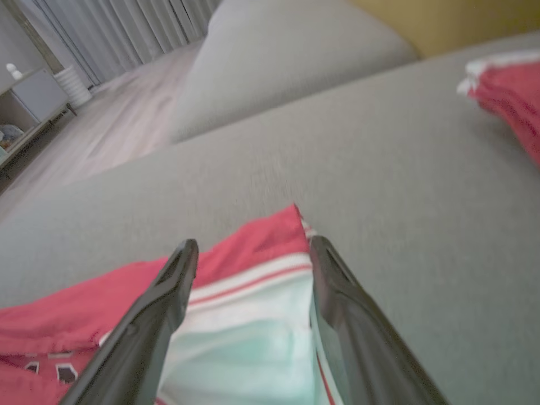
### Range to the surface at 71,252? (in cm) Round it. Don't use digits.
Thirty-two centimetres

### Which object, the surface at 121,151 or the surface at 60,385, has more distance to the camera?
The surface at 121,151

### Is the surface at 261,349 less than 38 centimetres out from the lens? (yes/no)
Yes

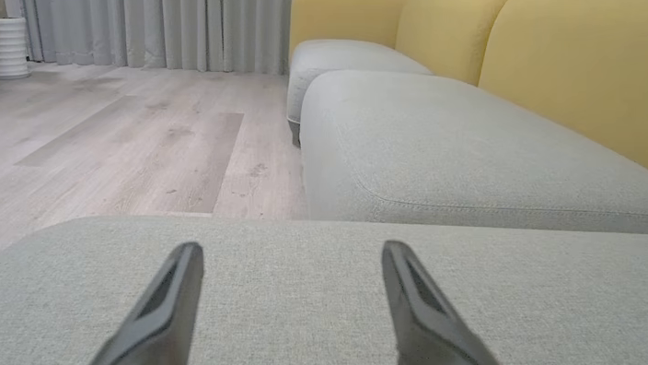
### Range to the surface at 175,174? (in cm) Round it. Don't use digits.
One hundred fifty-two centimetres

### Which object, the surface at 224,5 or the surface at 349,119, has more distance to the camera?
The surface at 224,5

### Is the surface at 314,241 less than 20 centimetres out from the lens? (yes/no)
No

